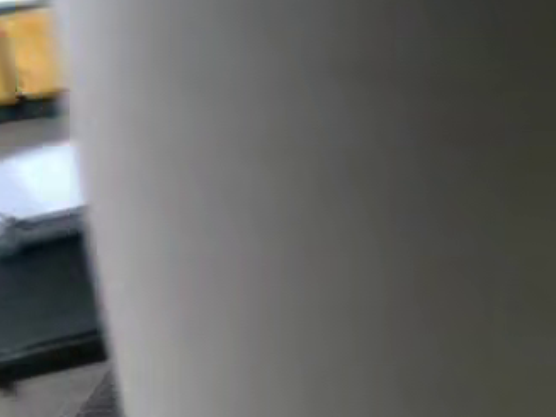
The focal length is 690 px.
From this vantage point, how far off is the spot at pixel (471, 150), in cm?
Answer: 4.7cm.
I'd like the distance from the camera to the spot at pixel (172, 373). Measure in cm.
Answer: 6.0cm.
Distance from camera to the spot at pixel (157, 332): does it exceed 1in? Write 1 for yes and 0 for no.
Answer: 1
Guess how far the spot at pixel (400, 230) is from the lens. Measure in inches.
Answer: 1.9in.
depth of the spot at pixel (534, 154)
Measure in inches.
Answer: 1.8in.
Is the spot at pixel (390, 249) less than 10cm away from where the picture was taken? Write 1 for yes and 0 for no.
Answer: 1
